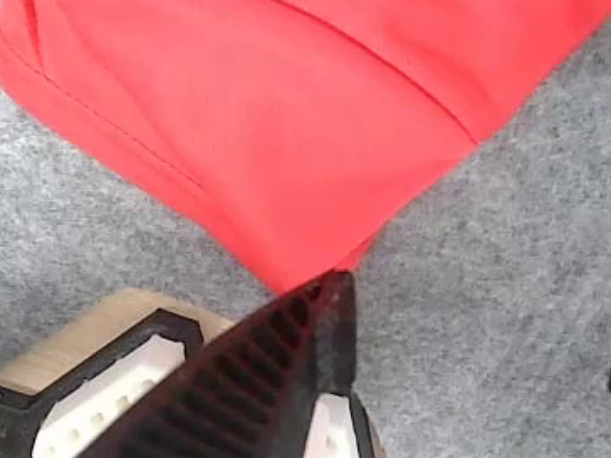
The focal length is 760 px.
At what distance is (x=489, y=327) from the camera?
9.22 inches

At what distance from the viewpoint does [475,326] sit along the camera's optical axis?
0.769 feet

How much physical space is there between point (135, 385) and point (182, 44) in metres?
0.107

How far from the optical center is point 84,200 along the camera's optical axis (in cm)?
22.8

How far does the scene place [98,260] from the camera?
23.8cm

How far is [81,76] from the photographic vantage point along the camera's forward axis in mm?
207

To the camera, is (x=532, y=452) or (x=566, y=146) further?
(x=532, y=452)

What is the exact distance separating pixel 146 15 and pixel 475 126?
86 millimetres

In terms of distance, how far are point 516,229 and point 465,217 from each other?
0.015 m

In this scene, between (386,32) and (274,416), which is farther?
(386,32)

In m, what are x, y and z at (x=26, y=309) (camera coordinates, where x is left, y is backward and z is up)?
(0.086, -0.249, -0.024)

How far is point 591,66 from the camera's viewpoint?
0.628 ft

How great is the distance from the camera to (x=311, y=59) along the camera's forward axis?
0.183 m

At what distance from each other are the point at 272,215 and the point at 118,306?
67 millimetres

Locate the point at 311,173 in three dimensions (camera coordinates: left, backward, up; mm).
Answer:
(-2, -199, 14)

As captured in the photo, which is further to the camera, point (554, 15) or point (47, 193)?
point (47, 193)

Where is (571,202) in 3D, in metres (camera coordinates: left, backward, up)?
(-0.076, -0.211, 0.007)

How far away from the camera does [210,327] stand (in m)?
0.245

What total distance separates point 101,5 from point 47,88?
1.29 inches

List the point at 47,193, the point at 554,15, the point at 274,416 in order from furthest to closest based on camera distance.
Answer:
1. the point at 47,193
2. the point at 554,15
3. the point at 274,416

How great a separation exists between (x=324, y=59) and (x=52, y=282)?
0.380ft

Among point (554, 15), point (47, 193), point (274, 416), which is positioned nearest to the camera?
point (274, 416)

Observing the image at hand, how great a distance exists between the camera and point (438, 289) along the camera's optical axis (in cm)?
22.9
